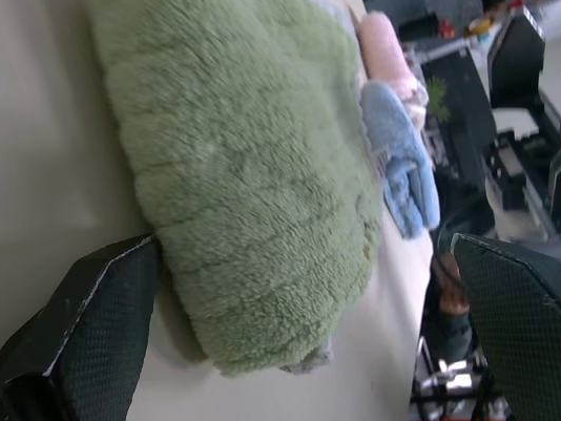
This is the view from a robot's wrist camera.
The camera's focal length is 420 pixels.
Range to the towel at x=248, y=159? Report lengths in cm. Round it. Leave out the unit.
9

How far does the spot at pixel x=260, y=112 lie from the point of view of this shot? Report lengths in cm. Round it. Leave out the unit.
9

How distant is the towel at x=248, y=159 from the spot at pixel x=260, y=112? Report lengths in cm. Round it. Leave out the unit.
1

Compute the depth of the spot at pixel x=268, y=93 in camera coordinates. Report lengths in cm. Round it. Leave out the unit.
10

